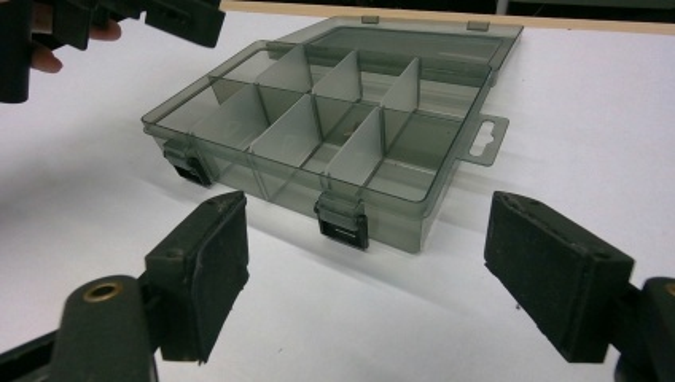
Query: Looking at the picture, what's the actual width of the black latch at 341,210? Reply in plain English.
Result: Around 2.8 cm across.
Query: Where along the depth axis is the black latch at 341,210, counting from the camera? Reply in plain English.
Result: It's roughly 16.6 cm from the lens.
